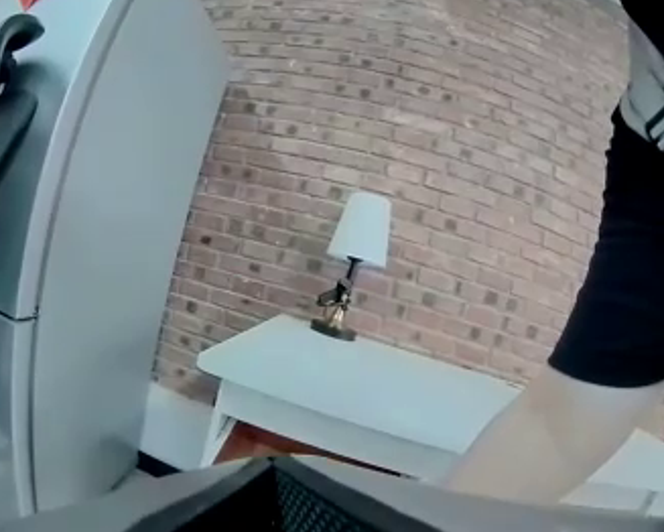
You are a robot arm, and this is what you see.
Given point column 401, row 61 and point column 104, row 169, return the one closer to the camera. Pretty sure it's point column 104, row 169.
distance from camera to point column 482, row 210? 975 mm or so.
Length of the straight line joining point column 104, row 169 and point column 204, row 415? Somewhere around 850 mm.
